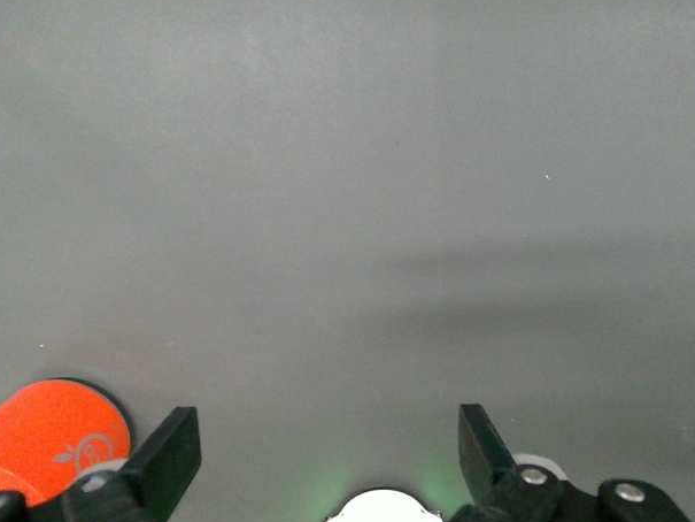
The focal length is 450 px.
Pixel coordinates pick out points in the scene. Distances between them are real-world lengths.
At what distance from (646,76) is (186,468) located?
611 millimetres

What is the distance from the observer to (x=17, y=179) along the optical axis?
1.869ft

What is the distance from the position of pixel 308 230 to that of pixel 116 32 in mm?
315

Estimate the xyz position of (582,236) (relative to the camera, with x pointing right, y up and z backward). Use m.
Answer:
(0.304, 0.032, -0.564)

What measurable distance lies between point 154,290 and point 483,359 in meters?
0.461

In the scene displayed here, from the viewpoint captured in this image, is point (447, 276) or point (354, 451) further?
point (354, 451)

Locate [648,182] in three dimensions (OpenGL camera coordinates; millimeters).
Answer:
(375, 98, -542)

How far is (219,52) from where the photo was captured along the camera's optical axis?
1.701ft

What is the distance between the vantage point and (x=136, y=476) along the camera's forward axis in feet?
0.377

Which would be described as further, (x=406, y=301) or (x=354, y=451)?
(x=354, y=451)

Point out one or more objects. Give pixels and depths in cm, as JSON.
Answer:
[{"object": "orange cylinder", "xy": [52, 434], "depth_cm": 54.2}]

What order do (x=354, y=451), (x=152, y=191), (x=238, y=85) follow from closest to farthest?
(x=238, y=85) → (x=152, y=191) → (x=354, y=451)

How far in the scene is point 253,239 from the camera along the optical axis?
58.1 centimetres

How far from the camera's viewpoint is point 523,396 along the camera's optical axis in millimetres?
630

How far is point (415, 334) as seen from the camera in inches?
23.99

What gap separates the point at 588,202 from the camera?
552 mm

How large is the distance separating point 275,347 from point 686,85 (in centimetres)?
60.6

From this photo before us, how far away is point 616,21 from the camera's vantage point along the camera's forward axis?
0.494m
